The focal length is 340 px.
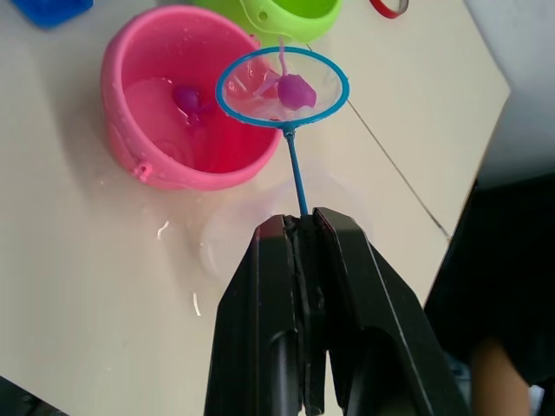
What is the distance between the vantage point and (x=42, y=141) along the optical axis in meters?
0.245

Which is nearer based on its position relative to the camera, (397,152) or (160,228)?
(160,228)

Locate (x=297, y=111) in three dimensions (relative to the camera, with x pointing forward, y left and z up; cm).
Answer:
(18.3, -1.1, 5.1)

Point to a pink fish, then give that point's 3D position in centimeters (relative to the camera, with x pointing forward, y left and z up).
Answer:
(296, 90), at (18.8, -1.1, 6.4)

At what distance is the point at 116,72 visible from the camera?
191mm

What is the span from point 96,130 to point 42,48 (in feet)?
0.225

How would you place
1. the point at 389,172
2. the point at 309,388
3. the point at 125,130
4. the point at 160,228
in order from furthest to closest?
the point at 389,172 > the point at 160,228 > the point at 125,130 > the point at 309,388

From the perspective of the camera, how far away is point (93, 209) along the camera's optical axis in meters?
0.259

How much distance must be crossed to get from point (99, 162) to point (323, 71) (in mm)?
184

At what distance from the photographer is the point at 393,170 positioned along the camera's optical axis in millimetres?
456

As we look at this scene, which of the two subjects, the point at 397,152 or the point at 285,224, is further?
the point at 397,152

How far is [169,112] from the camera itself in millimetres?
284

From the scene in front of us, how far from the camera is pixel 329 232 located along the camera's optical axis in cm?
7.4

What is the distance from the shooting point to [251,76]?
0.653 ft

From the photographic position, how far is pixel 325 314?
0.215ft

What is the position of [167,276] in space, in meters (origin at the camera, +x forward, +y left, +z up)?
(0.284, 0.091, -0.059)

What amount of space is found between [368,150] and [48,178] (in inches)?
13.53

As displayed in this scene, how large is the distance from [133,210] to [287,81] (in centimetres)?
16.5
